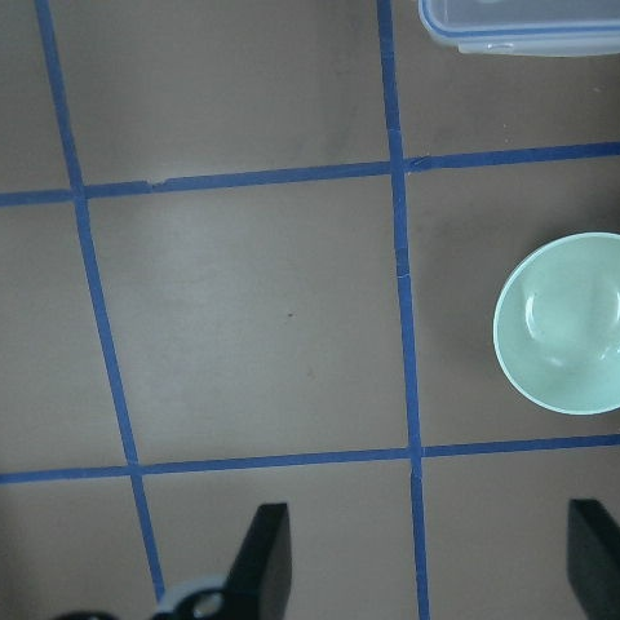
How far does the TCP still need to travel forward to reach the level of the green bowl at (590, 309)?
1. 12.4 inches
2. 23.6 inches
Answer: 1. 12.4 inches
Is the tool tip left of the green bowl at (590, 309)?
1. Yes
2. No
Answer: 1. Yes
